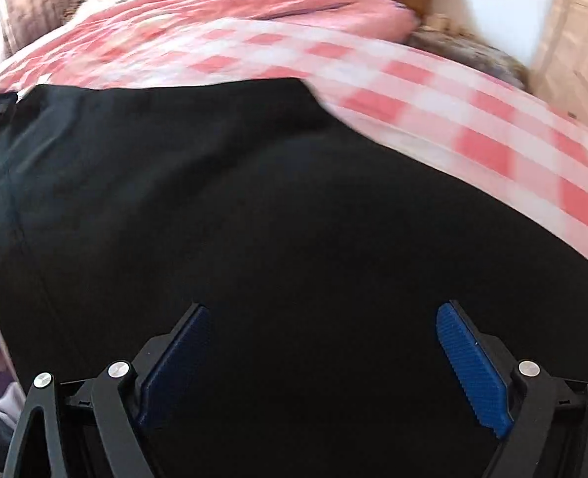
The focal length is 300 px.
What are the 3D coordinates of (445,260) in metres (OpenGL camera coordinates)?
(0.085, -0.013, -0.158)

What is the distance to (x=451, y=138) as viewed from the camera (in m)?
0.240

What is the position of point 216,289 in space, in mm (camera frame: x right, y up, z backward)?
(-44, -28, -167)

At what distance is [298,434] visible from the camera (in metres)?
0.118

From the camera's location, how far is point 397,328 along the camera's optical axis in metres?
0.144

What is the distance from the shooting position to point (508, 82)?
3.060 ft

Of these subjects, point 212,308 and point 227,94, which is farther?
point 227,94

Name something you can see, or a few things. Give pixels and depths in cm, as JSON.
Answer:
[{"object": "pink-and-white checked cover", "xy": [472, 106], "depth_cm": 27.8}]

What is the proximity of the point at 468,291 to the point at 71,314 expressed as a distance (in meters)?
0.248

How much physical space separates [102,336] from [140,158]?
147 mm

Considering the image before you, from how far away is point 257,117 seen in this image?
0.221 m

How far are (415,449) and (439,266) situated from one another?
0.327ft

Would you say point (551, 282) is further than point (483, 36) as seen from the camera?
No

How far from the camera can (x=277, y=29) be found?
1.406 feet

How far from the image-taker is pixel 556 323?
12.3 cm

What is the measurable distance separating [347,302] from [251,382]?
64mm

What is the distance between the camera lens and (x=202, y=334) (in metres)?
0.111

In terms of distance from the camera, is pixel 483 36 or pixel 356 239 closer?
pixel 356 239
